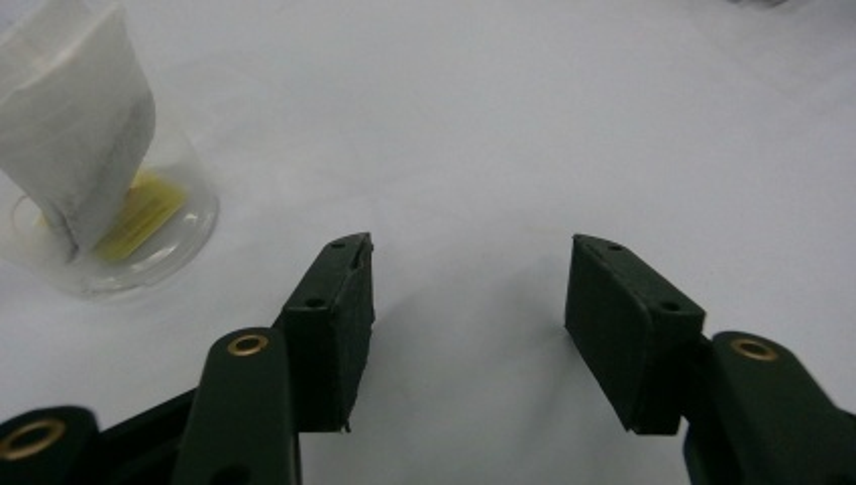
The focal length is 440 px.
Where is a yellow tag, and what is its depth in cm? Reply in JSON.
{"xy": [156, 197], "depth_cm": 13.7}
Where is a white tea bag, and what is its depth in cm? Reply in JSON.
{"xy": [75, 93], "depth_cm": 8.1}
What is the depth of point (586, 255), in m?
0.09
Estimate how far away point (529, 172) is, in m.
0.14
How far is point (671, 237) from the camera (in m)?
0.13
